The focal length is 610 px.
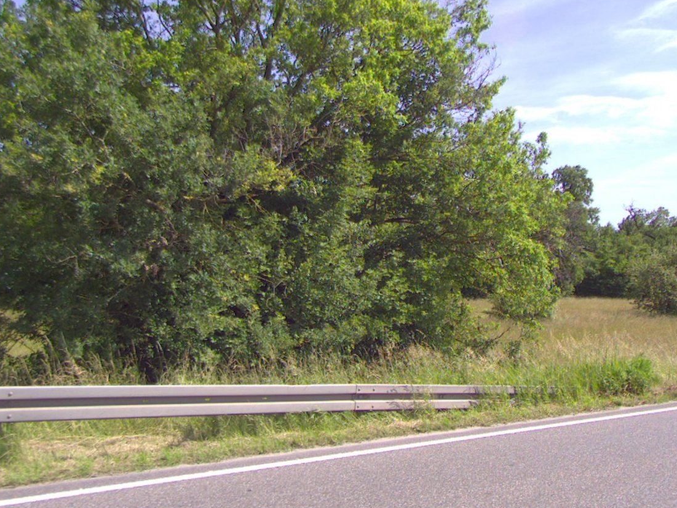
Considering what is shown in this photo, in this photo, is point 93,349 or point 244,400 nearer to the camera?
point 244,400

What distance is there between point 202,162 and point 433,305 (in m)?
6.33

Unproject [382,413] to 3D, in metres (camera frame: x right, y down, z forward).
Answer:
(0.53, 1.88, 7.35)

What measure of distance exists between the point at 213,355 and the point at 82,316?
7.64ft

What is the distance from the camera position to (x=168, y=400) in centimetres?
594

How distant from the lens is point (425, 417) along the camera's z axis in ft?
24.4

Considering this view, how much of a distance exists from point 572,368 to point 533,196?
5.79 meters

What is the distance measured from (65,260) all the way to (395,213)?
363 inches

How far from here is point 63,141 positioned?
771 centimetres

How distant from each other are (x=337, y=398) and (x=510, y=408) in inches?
104

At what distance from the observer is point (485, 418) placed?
25.6 ft

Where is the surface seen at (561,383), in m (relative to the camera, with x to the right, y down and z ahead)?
(3.38, 1.90, 9.34)

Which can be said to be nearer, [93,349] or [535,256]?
[93,349]

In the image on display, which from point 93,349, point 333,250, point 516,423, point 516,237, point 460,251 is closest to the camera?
point 516,423

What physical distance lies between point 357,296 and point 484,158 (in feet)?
13.7

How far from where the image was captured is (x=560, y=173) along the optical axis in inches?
3252

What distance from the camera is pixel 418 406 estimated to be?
302 inches

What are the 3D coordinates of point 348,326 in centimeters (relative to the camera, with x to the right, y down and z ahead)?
(17, 125, 1080)

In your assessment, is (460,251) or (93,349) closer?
(93,349)

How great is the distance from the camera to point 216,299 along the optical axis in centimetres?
1075

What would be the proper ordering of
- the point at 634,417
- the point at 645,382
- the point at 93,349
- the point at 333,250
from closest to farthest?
the point at 634,417 < the point at 93,349 < the point at 645,382 < the point at 333,250

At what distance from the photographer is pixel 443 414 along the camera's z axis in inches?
298

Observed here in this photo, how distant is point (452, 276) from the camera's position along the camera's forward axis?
1780 centimetres
